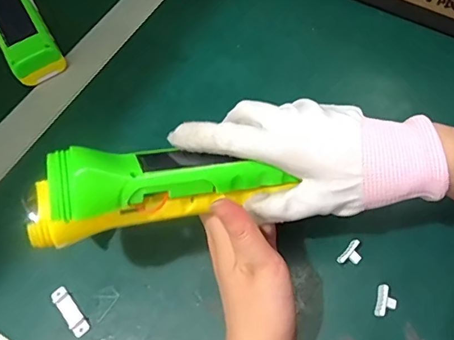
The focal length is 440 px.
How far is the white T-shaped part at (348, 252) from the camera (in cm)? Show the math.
Edges: (359, 239), (339, 264)
Real size ≈ 2.2 cm
Size in pixels = √((359 - 339)² + (264 - 239)²) = 32 px
Distance = focal length · real size / size in pixels = 440 · 2.2 / 32 = 30.3 cm
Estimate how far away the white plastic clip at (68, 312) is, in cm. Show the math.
Edges: (55, 290), (84, 334)
Real size ≈ 3.6 cm
Size in pixels = √((84 - 55)² + (334 - 290)²) = 53 px
Distance = focal length · real size / size in pixels = 440 · 3.6 / 53 = 29.9 cm
